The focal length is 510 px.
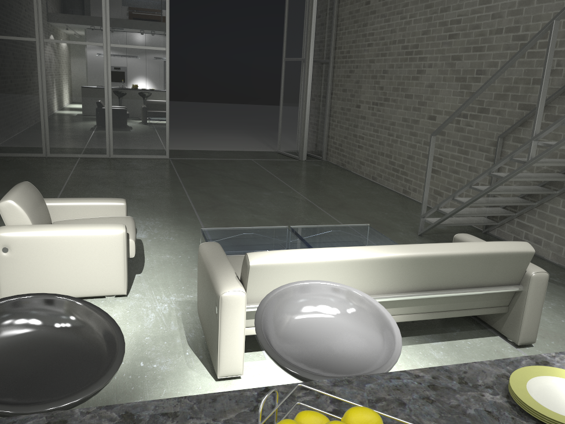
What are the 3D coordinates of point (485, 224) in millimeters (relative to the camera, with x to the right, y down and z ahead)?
(2244, 138, 5676)

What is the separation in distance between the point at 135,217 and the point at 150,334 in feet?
9.14

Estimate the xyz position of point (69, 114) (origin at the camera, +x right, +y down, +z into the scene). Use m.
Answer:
(-3.82, -1.74, 9.21)

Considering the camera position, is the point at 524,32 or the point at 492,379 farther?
the point at 524,32

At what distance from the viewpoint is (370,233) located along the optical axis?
4.79 m

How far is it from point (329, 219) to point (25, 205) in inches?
138

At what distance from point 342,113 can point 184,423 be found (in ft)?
31.0

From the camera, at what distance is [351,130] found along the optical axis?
9.59 meters

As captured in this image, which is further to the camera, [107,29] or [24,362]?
[107,29]

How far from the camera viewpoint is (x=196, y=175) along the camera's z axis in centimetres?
843

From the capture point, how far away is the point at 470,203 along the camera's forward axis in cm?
487

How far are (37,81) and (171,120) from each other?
29.3 feet

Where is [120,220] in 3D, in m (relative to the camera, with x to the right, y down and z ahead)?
(-1.31, 0.07, 4.15)

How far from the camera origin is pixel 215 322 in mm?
2716

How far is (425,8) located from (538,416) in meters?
7.13

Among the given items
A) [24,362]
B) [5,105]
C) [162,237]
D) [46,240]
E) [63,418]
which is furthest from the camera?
[5,105]

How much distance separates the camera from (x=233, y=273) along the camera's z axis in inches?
112

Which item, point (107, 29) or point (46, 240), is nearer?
point (46, 240)

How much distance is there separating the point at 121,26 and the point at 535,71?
6.90m

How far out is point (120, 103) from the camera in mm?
9404

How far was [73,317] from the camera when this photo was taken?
1559 mm

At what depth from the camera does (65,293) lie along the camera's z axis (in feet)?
11.7

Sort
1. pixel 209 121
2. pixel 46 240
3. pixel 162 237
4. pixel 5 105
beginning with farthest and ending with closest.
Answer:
pixel 209 121 → pixel 5 105 → pixel 162 237 → pixel 46 240
